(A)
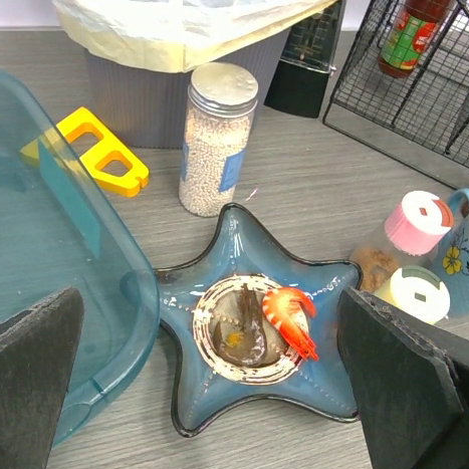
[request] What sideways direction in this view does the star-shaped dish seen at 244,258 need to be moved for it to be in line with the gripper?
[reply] Left
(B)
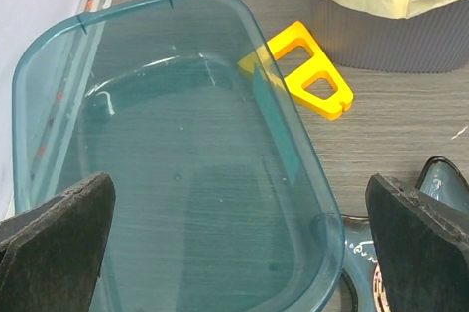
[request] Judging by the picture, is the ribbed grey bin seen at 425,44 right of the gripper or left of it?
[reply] Right
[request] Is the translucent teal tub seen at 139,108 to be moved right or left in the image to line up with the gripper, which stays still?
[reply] Right
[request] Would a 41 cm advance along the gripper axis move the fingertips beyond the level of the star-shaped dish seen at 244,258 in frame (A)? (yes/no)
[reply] Yes
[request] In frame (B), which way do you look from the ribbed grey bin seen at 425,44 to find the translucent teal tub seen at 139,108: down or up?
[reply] Down
